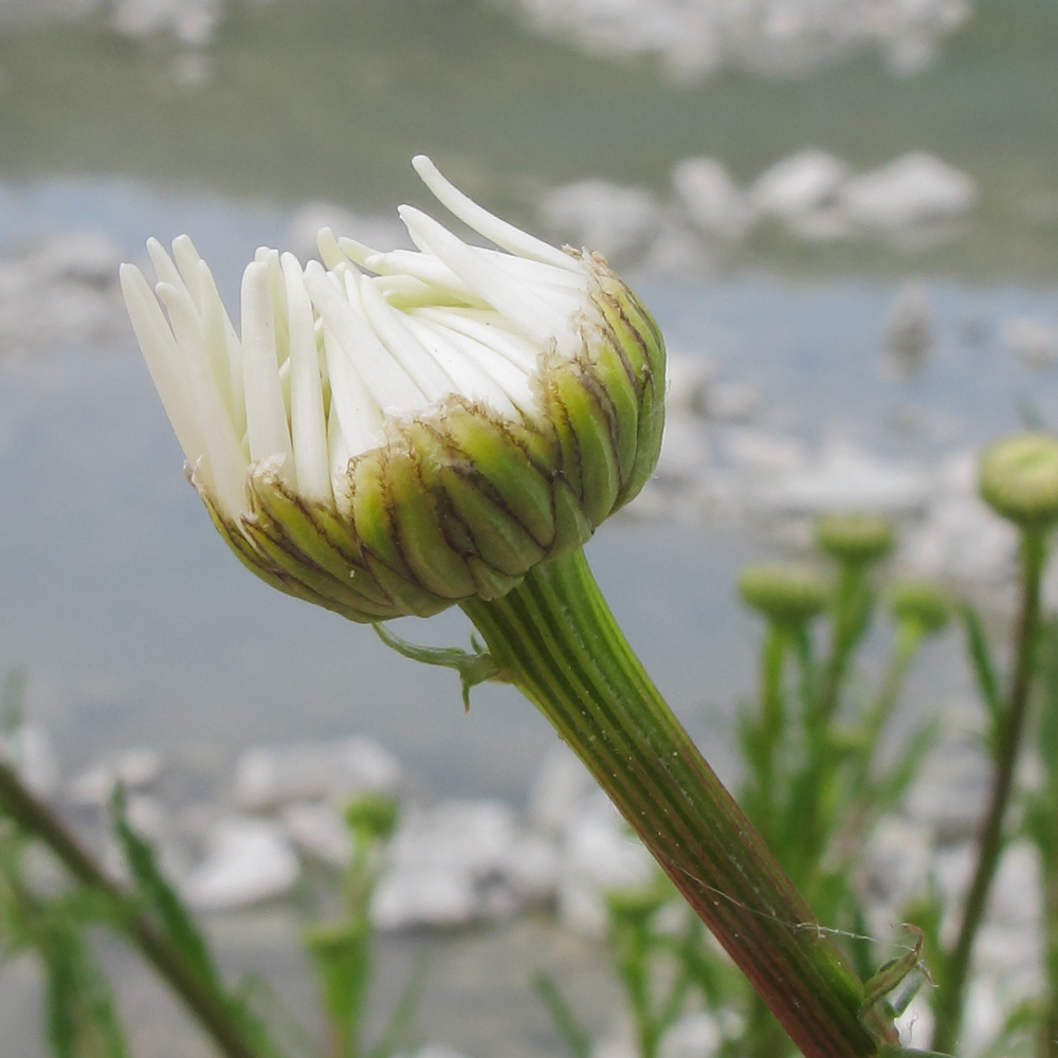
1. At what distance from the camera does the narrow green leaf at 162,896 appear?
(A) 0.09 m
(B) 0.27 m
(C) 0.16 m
(C) 0.16 m
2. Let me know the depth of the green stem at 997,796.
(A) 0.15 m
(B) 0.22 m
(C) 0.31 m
(A) 0.15 m
